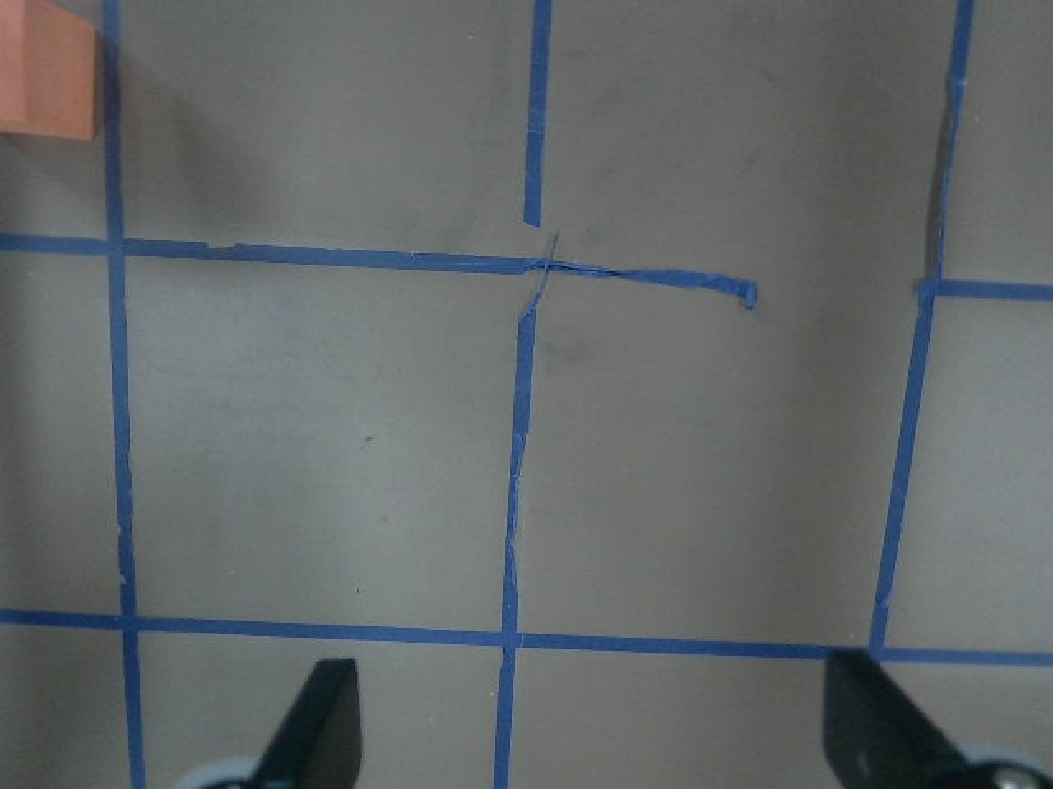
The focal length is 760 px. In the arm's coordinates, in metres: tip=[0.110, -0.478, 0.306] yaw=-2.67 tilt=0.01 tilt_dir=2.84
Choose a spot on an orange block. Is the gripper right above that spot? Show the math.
Orange block: pixel (50, 48)
Going straight down, the gripper lands at: (549, 434)
Error right in the image ≈ -0.254 m
Error up in the image ≈ 0.218 m
Image right, in the arm's axes = (cos(yaw), sin(yaw)) = (cos(-2.67), sin(-2.67)) = (-0.891, -0.454)
Image up, in the arm's axes = (-sin(yaw), cos(yaw)) = (0.454, -0.891)
Move = error right × image right + error up × image up = -0.254 × (-0.891, -0.454) + 0.218 × (0.454, -0.891) = (0.325, -0.079) m
Goal = tip + move = (0.110, -0.478) + (0.325, -0.079) = (0.435, -0.557) m
Length of the move = √(0.325² + (-0.079)²) = 0.334 m
Lined up (within 0.02 m)? 0.334 ≥ 0.02, so no
